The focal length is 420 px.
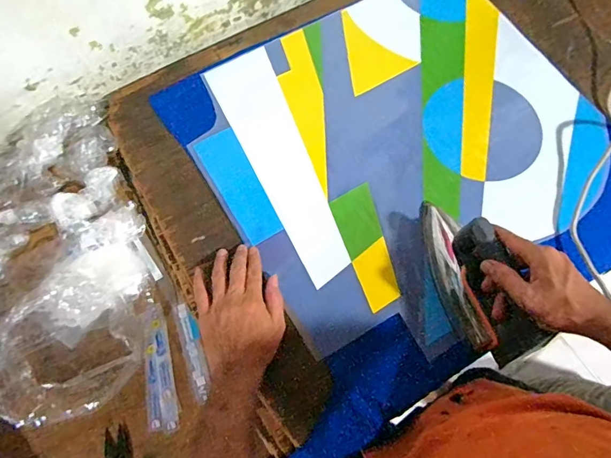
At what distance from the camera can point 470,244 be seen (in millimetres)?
514

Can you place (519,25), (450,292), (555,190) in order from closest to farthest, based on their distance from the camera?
(450,292)
(555,190)
(519,25)

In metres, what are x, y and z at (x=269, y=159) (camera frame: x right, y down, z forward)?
(-0.054, -0.103, 0.621)

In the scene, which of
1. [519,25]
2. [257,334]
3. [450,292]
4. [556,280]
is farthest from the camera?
[519,25]

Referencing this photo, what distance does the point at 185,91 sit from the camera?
0.656 metres

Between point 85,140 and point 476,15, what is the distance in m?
0.677

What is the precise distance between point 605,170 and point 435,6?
38.5cm

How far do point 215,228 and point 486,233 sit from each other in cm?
35.4

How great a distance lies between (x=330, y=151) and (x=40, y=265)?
1.463 ft

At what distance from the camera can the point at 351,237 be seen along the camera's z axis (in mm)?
585

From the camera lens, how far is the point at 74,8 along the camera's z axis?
0.534 metres

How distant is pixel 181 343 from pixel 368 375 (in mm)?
252

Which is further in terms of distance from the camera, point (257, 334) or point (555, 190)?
point (555, 190)

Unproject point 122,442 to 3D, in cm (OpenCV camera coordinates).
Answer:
(-22.6, 26.3, 51.6)

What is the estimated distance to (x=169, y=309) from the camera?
580 millimetres

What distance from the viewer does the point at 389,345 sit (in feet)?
1.761

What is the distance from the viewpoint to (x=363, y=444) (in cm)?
49.5

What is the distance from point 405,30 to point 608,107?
351mm

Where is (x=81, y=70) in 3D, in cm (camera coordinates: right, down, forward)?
(-32.8, -23.2, 61.4)

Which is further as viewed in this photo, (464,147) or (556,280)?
(464,147)

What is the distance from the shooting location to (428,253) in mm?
580

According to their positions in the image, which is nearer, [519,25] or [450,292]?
[450,292]

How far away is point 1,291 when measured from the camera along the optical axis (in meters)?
0.560
